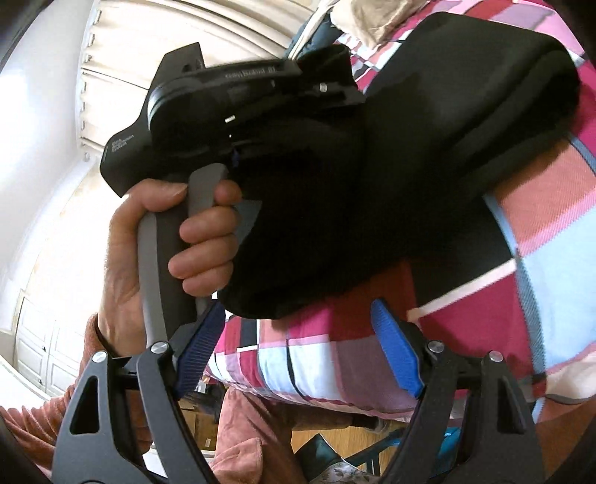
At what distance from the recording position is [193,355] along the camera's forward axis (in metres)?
0.077

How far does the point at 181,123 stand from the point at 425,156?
0.132 m

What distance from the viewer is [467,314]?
0.082 meters

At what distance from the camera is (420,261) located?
119mm

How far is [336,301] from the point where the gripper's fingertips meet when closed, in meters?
0.051

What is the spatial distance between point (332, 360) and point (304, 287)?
61 mm

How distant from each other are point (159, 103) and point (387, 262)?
157 mm

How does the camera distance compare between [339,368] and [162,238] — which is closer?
[162,238]

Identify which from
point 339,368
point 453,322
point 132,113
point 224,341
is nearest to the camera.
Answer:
point 453,322

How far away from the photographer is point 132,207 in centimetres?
10.3

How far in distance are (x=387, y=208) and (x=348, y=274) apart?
0.176 feet

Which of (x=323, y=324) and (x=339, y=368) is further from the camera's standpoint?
(x=323, y=324)

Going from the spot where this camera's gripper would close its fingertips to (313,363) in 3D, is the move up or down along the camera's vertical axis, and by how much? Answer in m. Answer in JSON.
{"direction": "down", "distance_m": 0.064}

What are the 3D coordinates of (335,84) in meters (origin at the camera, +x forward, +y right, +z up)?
(0.134, 0.026, 0.111)

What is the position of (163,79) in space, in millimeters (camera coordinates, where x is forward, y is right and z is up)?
(94, -81, 97)

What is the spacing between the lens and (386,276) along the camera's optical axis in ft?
0.452

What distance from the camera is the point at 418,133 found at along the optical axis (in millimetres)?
113

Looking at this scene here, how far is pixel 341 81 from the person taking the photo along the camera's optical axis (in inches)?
5.26

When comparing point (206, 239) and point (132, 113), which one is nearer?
point (206, 239)

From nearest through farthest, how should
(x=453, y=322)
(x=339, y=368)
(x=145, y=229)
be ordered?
(x=453, y=322) < (x=145, y=229) < (x=339, y=368)

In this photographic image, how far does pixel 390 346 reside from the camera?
0.088m

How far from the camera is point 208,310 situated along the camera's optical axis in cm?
10.1

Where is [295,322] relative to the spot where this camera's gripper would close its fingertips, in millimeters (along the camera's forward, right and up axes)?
(78, -3, -41)

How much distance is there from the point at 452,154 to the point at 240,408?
1.748ft

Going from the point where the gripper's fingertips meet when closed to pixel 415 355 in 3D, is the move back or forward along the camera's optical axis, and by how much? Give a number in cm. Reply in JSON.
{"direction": "back", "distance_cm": 6.2}

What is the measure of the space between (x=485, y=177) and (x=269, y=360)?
25.5cm

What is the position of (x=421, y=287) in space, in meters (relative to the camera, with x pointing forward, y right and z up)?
(0.112, 0.068, -0.026)
